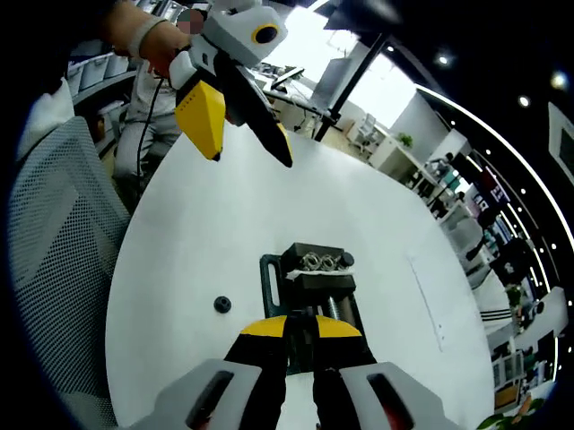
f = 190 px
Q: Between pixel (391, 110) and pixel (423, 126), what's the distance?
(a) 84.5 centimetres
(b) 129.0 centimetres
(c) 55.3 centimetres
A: (b)
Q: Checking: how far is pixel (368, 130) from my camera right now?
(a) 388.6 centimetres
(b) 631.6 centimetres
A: (a)
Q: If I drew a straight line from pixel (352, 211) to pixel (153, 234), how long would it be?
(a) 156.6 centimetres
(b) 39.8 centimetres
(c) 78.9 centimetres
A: (b)
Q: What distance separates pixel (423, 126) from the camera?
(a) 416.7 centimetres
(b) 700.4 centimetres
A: (a)
